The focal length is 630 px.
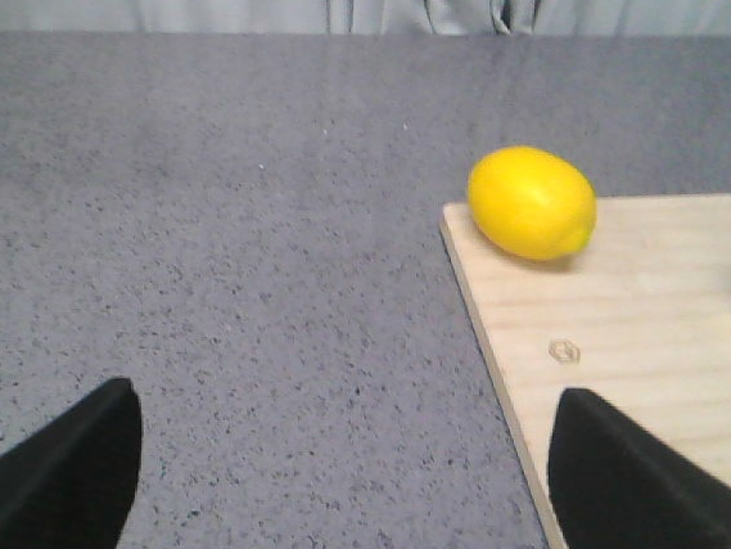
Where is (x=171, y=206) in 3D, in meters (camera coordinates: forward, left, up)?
(0.464, 0.143, 0.050)

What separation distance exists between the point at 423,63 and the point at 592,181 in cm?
23.5

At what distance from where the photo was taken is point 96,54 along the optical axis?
0.626 m

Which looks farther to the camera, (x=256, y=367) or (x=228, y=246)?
(x=228, y=246)

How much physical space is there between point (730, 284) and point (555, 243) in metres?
0.127

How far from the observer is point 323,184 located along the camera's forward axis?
0.495 m

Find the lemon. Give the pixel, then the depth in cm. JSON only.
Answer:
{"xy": [533, 202], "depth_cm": 38.0}

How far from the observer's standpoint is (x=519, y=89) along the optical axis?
630 mm

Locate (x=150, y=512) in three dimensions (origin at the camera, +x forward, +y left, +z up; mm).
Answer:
(302, 101, -111)

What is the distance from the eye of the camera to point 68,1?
640mm

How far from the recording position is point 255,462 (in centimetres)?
32.3

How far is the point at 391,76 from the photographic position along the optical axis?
0.634m

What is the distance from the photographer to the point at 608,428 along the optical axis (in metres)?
0.099

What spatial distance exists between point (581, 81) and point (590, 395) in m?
0.609

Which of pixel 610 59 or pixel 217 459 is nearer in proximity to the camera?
pixel 217 459

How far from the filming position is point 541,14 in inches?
28.22

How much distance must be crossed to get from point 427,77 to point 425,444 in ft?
1.362

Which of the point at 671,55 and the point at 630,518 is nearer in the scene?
the point at 630,518
